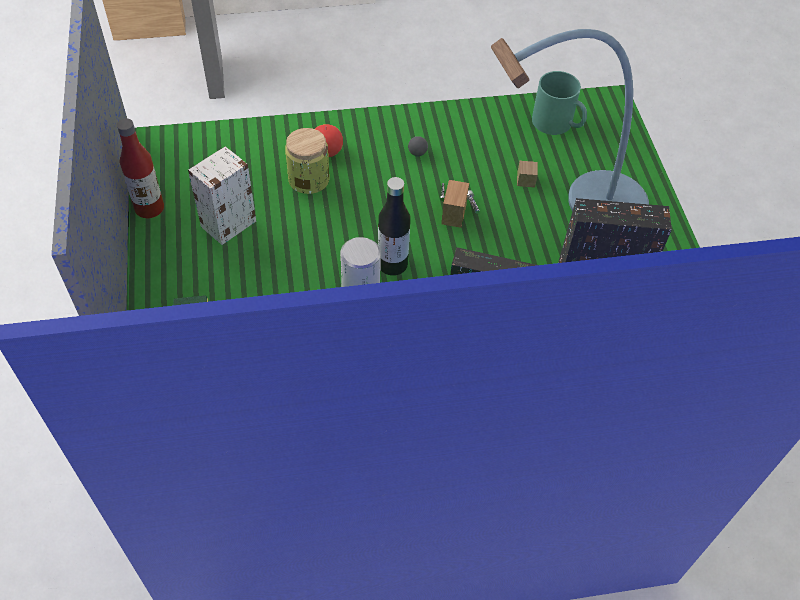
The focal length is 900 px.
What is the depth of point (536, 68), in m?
3.27
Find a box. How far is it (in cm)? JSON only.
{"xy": [223, 195], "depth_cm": 171.2}
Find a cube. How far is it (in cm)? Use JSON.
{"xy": [527, 174], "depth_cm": 189.3}
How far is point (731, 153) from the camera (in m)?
3.05
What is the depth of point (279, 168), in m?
1.93
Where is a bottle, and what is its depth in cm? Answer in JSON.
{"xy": [394, 230], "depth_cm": 166.3}
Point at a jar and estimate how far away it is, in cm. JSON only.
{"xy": [307, 160], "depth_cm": 181.2}
